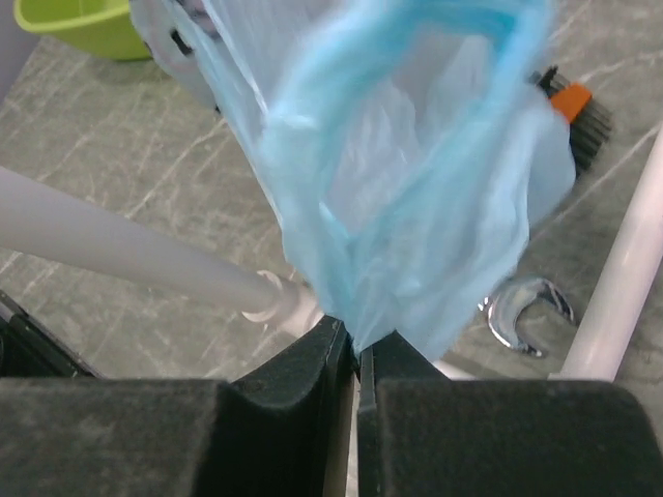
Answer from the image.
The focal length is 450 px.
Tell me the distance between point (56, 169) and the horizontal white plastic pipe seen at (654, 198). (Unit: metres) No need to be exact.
0.55
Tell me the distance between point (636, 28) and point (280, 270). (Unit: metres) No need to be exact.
0.31
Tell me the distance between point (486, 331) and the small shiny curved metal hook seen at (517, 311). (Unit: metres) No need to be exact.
0.02
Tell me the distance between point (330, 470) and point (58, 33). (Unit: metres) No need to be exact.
0.51
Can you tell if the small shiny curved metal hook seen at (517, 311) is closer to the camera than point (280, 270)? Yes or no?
Yes.
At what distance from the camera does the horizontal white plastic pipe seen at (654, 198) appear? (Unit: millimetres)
228
